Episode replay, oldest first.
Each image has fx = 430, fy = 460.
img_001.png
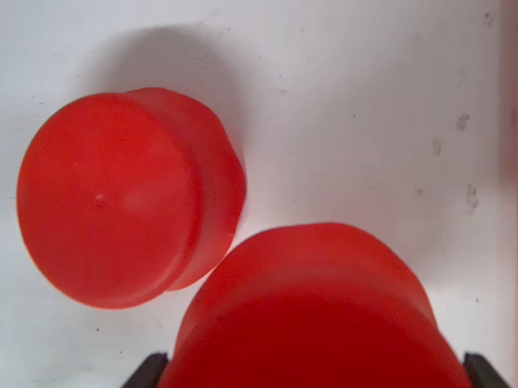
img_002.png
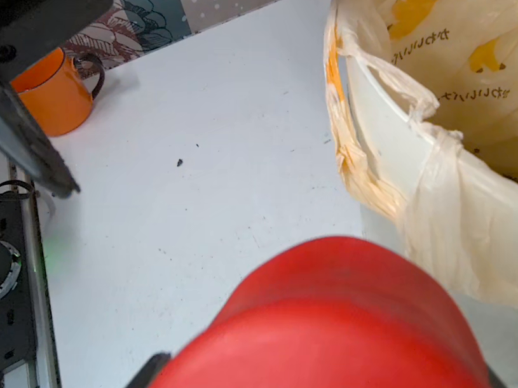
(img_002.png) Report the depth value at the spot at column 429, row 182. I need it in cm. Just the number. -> 15.3
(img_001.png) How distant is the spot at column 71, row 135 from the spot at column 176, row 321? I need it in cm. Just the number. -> 7.5
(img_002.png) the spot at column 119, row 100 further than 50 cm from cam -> yes
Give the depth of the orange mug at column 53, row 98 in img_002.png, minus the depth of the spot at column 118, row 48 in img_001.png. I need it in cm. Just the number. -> 39.2
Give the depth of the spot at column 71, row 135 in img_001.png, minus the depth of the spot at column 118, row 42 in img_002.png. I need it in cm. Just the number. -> -57.2
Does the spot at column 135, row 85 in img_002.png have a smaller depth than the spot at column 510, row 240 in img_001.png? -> no
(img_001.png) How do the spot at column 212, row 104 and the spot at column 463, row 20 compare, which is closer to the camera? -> spot at column 463, row 20
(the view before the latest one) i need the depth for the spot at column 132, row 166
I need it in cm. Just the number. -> 13.8
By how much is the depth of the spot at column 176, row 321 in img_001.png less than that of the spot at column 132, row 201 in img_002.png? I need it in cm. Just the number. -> 36.5
